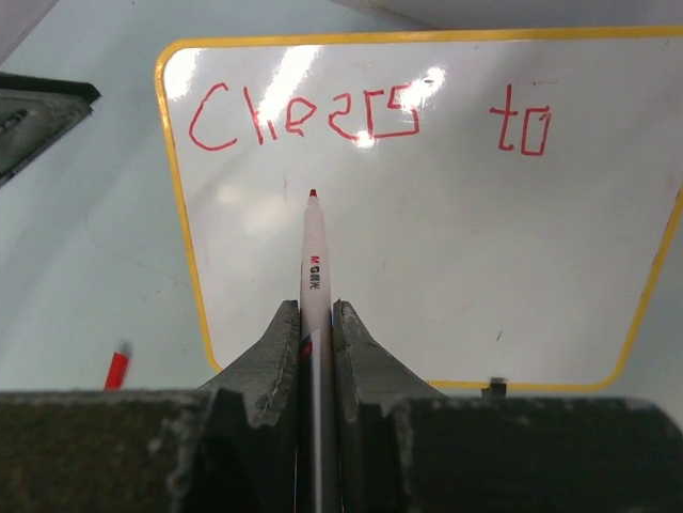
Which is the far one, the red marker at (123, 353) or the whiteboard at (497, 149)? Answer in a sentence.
Of the red marker at (123, 353) and the whiteboard at (497, 149), the more remote from the camera is the red marker.
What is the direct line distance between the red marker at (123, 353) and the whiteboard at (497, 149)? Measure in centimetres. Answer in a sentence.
Measured point to point, the red marker at (123, 353) and the whiteboard at (497, 149) are 38.0 cm apart.
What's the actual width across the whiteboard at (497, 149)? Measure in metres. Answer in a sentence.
The true width of the whiteboard at (497, 149) is 0.349 m.
